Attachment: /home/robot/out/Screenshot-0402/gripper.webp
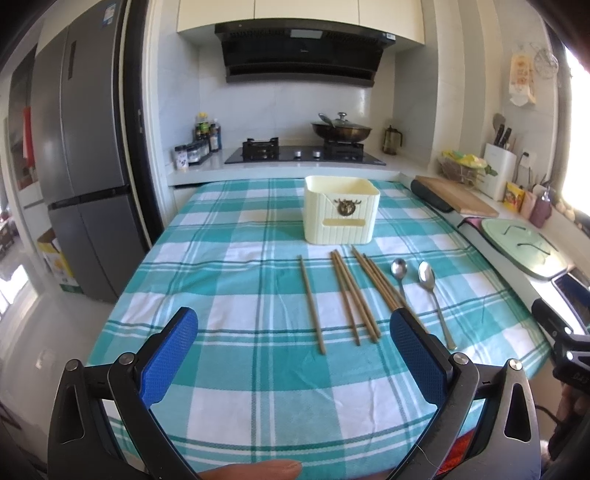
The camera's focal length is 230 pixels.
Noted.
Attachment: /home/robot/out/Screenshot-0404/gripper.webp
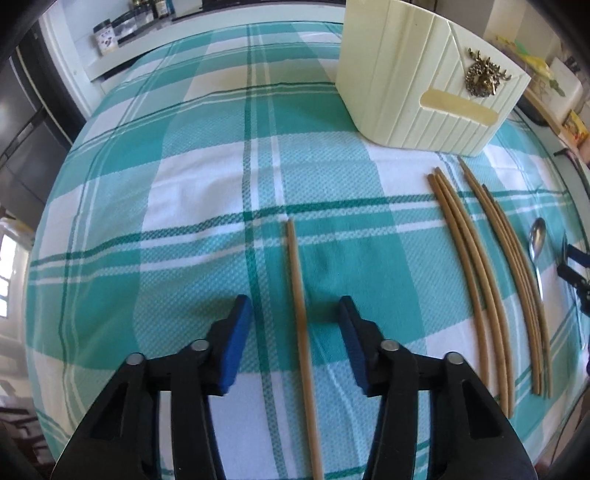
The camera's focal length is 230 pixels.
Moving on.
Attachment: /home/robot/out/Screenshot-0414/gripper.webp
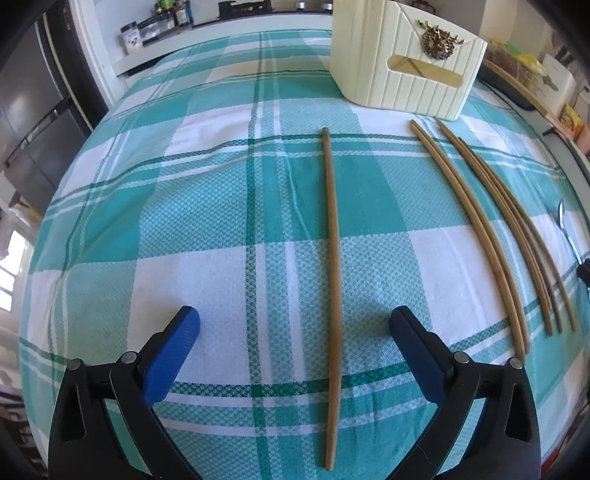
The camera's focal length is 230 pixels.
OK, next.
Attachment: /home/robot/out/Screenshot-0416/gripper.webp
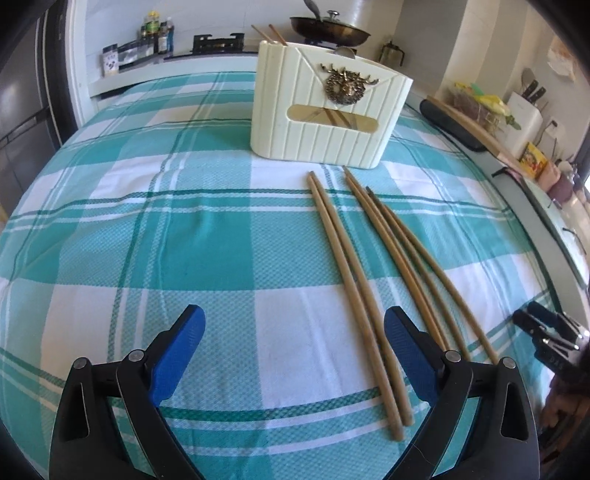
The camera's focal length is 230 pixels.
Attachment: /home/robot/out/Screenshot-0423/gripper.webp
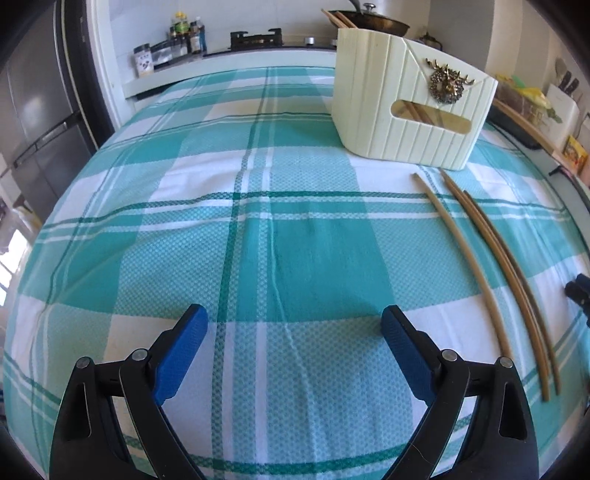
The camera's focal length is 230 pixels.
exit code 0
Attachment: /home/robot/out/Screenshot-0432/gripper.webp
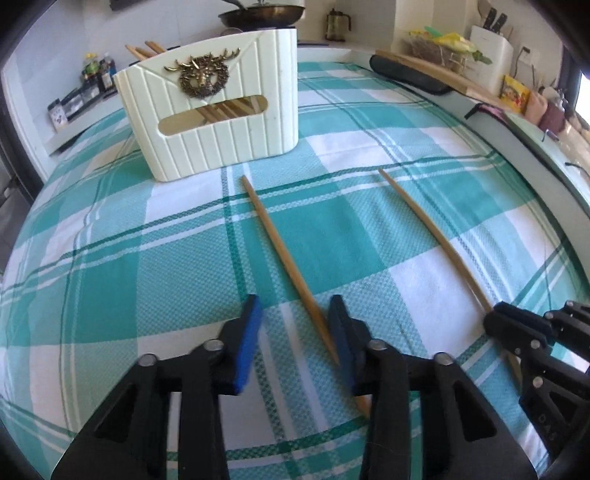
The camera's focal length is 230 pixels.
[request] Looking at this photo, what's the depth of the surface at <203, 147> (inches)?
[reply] 7.0
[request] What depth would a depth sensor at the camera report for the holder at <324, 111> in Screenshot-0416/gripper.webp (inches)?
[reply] 7.4
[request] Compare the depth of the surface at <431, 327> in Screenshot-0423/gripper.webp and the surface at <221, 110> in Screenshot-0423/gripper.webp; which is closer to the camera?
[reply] surface at <431, 327> in Screenshot-0423/gripper.webp
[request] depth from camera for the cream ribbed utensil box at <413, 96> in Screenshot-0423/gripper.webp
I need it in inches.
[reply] 5.6
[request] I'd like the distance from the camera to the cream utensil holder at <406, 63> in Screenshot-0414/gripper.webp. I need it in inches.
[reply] 5.6
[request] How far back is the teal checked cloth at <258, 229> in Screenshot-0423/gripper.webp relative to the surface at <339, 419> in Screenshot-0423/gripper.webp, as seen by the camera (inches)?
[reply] 2.5
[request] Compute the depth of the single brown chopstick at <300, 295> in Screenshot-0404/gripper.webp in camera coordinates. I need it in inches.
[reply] 4.8
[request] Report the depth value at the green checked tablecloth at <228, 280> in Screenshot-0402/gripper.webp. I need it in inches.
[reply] 15.9
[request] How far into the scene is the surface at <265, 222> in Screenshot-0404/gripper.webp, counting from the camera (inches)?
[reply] 5.5
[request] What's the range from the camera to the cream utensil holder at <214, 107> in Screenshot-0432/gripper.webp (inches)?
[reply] 6.1
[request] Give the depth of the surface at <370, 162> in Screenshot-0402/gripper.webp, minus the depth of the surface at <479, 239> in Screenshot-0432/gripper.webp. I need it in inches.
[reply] 32.6
